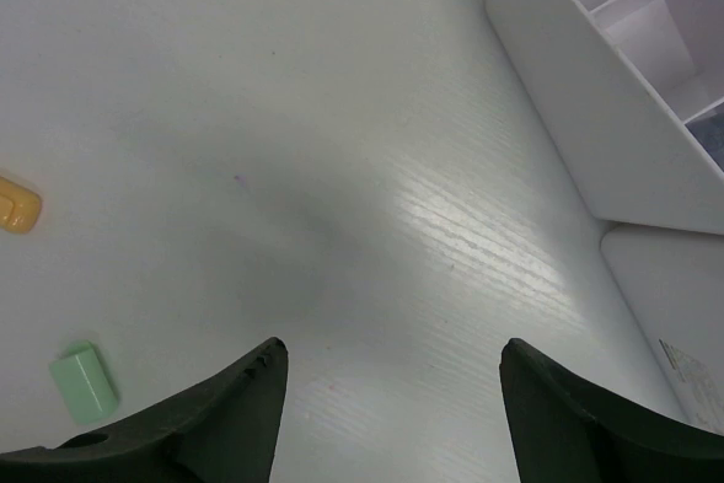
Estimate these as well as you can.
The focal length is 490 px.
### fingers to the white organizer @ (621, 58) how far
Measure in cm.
13.2 cm in a straight line.

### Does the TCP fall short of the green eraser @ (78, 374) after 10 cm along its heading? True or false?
false

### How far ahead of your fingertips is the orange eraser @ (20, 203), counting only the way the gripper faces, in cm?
About 11.5 cm along the axis.

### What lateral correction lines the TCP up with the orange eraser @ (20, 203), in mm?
197 mm left, more or less.

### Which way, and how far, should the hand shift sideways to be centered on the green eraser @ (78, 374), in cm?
From here, 17.6 cm left.

